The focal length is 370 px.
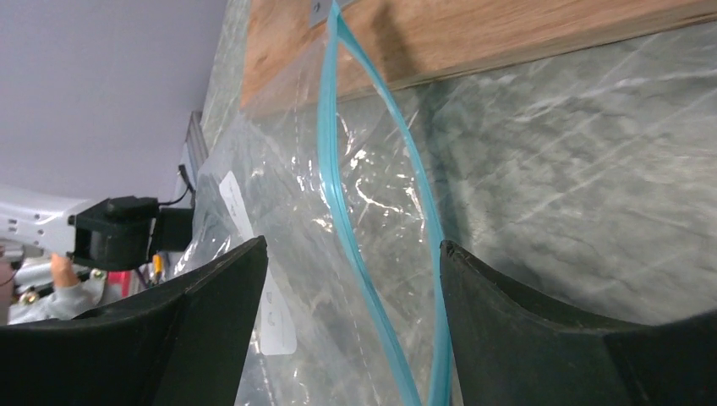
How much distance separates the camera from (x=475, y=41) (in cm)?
16.0

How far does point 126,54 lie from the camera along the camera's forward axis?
602 mm

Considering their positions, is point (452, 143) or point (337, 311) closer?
point (452, 143)

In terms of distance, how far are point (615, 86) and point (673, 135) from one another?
0.025 m

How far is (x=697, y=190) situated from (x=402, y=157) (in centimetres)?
13.0

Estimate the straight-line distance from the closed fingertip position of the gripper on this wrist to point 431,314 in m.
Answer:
0.064

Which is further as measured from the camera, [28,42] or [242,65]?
[28,42]

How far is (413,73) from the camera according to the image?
0.628 ft

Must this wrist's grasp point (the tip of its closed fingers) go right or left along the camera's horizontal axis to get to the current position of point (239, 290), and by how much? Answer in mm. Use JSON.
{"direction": "left", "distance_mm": 35}

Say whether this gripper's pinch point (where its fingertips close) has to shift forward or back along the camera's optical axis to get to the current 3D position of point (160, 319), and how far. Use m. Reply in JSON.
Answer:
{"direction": "back", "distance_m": 0.075}

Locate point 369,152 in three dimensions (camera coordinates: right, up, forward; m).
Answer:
(0.003, 0.031, 0.235)

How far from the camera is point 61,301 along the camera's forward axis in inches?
44.00

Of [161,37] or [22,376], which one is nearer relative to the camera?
[22,376]

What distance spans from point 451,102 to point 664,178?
0.096 m

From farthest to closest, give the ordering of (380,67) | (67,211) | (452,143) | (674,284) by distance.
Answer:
1. (67,211)
2. (380,67)
3. (452,143)
4. (674,284)

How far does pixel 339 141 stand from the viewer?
26.5 cm

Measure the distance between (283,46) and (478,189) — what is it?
24.7 centimetres

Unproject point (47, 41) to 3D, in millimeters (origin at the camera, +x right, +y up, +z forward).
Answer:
(-479, 242, 548)

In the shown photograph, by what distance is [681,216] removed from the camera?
0.107 m

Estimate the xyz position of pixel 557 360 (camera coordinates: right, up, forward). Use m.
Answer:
(0.031, -0.025, 0.058)

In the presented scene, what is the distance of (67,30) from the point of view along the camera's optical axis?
0.551 m

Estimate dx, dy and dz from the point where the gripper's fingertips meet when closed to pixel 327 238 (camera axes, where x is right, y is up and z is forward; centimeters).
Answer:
(-2.1, -0.7, 10.8)

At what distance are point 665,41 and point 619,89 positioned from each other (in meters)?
0.017

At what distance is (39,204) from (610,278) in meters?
0.550

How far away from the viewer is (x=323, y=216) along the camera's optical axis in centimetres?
26.1

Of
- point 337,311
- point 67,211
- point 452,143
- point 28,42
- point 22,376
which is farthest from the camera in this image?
point 28,42

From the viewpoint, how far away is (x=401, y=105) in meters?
0.213
